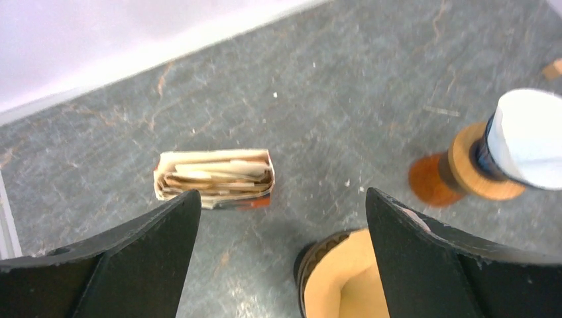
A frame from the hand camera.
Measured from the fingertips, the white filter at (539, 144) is 32.6 cm away.
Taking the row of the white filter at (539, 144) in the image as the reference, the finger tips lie below it.
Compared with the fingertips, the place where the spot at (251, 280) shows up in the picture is lower.
